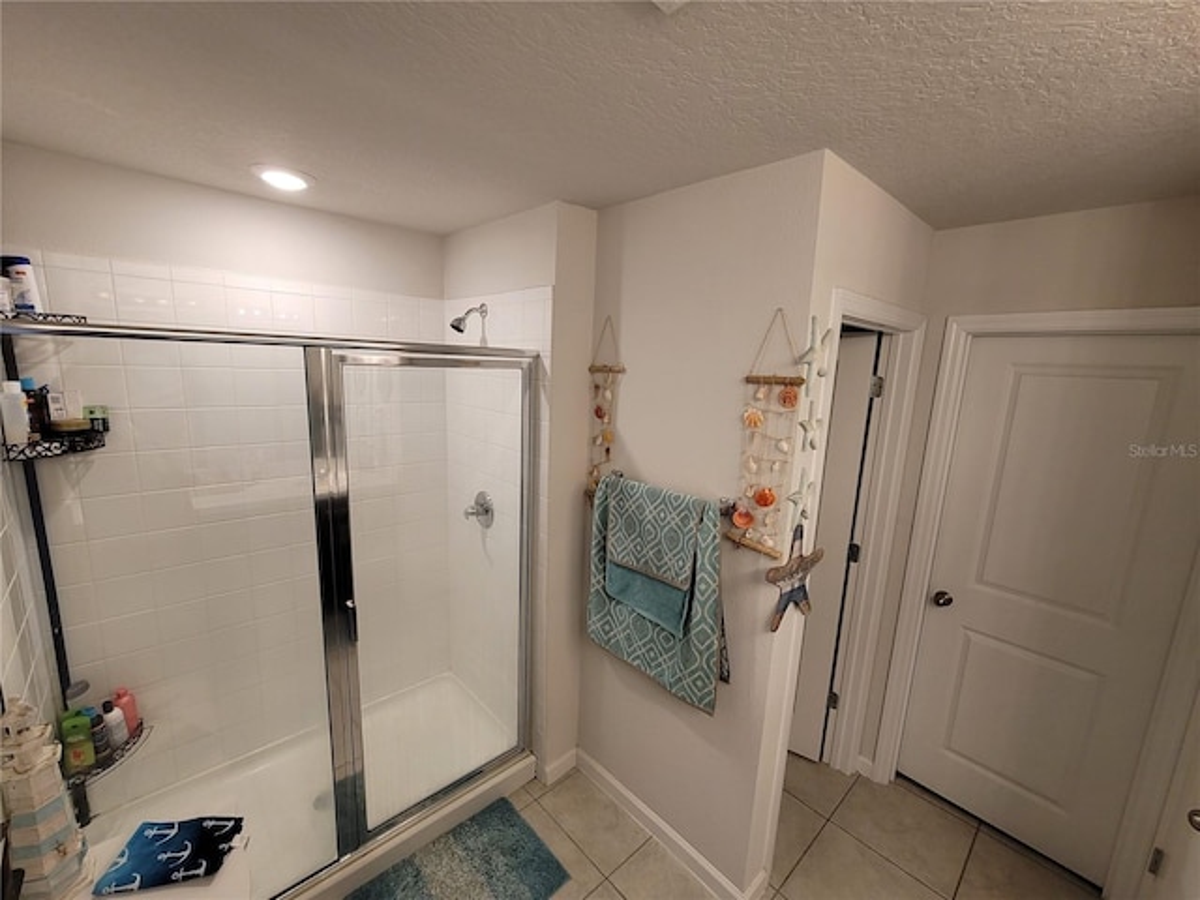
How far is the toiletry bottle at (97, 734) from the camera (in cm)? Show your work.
Opposite edges: (94, 708), (104, 767)
Actual span ~ 19.6 cm
Span in the image = sqrt((104 - 94)**2 + (767 - 708)**2) = 60 px
Focal length ~ 490 px
Distance from the camera = focal length * actual span / span in the image = 490 * 19.6 / 60 = 160.1 cm
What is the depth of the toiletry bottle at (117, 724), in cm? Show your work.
Opposite edges: (107, 700), (120, 748)
Actual span ~ 16.5 cm
Span in the image = sqrt((120 - 107)**2 + (748 - 700)**2) = 50 px
Distance from the camera = focal length * actual span / span in the image = 490 * 16.5 / 50 = 161.7 cm
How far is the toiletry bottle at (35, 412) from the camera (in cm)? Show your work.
Opposite edges: (31, 377), (44, 439)
Actual span ~ 17.8 cm
Span in the image = sqrt((44 - 31)**2 + (439 - 377)**2) = 63 px
Distance from the camera = focal length * actual span / span in the image = 490 * 17.8 / 63 = 138.4 cm
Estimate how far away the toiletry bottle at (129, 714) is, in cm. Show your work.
Opposite edges: (117, 689), (138, 733)
Actual span ~ 16.7 cm
Span in the image = sqrt((138 - 117)**2 + (733 - 689)**2) = 49 px
Distance from the camera = focal length * actual span / span in the image = 490 * 16.7 / 49 = 167.0 cm
